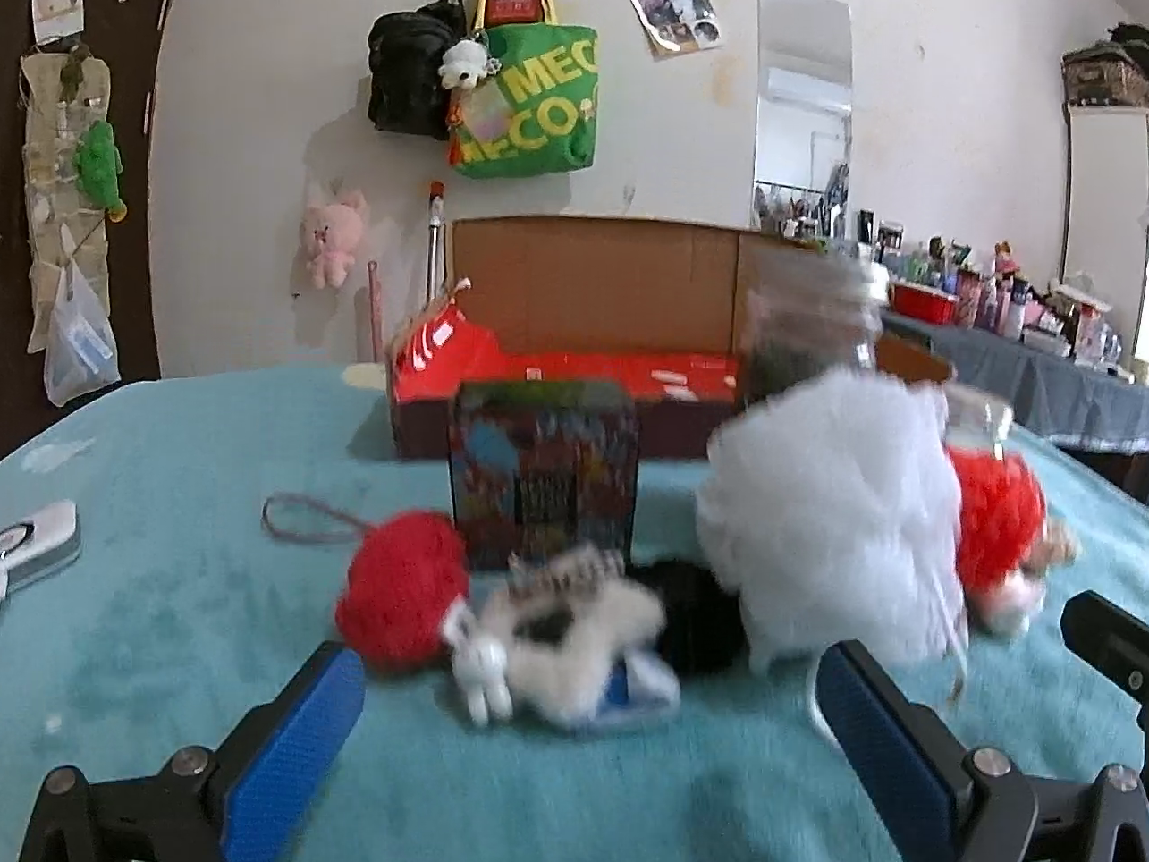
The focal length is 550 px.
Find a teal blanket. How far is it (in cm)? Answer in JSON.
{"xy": [544, 852], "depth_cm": 9.9}
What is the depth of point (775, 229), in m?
1.29
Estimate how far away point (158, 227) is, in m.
1.10
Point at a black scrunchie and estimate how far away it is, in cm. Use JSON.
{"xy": [701, 615], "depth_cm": 15.0}
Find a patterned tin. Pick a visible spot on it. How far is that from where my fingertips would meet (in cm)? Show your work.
Where the fingertips would meet: at (588, 630), depth ≈ 13.1 cm
Patterned tin: at (544, 485), depth ≈ 18.7 cm
Ahead = object depth − fingertip depth = 18.7 − 13.1 = 5.6 cm
Right of the fingertips ≈ -1.5 cm
Down from the fingertips ≈ -3.5 cm
Distance = √(ahead² + right² + down²) = √(5.6² + (-1.5)² + (-3.5)²) = 6.8 cm
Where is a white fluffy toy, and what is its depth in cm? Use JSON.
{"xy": [562, 655], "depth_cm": 12.8}
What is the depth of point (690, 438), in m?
0.30
